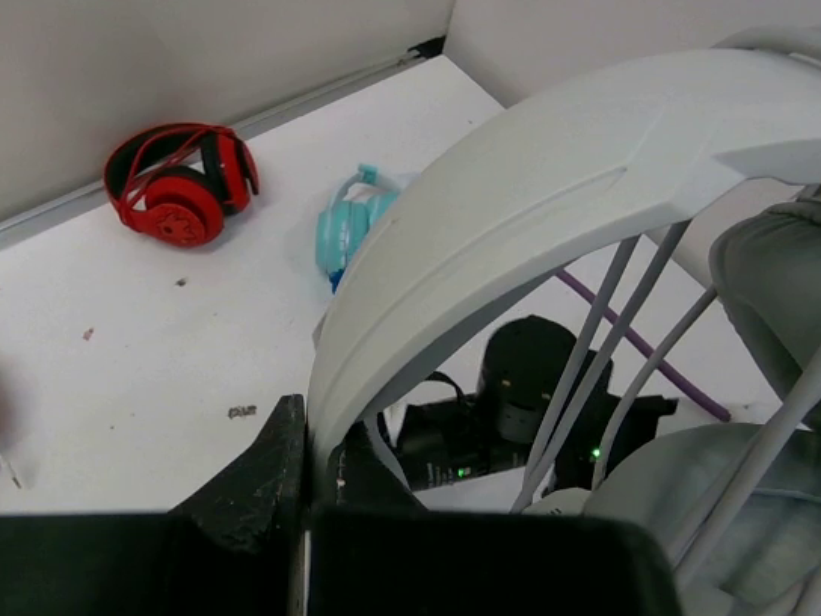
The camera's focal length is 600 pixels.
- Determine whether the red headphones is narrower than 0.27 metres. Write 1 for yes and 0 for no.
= 1
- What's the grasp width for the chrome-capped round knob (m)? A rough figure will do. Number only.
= Not in this picture
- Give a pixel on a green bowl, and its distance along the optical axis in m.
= Not in view
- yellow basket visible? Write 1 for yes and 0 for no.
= 0
